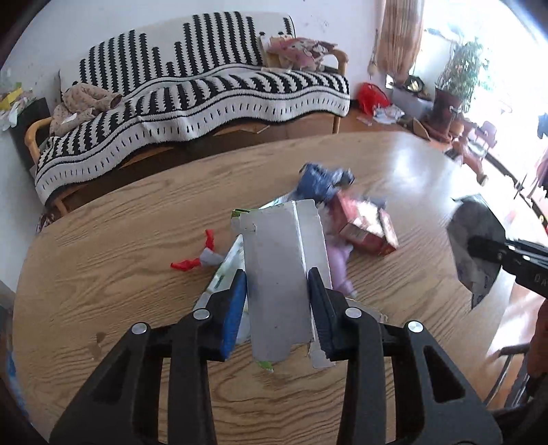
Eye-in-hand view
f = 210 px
Tell me the distance between the camera and the wooden table at 103,260. Answer in millimeters.
It's 226 mm away.
Does the flattened white carton at 284,260 or the red box at 365,223 sit farther from the camera?
The red box is farther.
which is deeper pixel 157,318 or the black-and-white striped blanket at 192,92
The black-and-white striped blanket at 192,92 lies farther out.
How far is pixel 177,236 from where the picture was taken, in millimeters?
Roughly 261 mm from the viewpoint.
Pixel 267,348 and pixel 421,131: which of them is farther from the lens?
Pixel 421,131 is more distant.
What distance is pixel 338,195 from the camera at, in millimeters?
About 243 mm from the camera.
